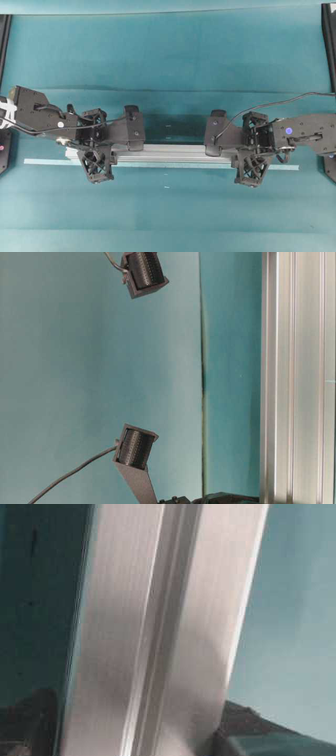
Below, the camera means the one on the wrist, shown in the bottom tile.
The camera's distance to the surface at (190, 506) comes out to 113 mm.
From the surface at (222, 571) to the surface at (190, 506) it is 12 mm.
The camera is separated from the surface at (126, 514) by 111 mm.
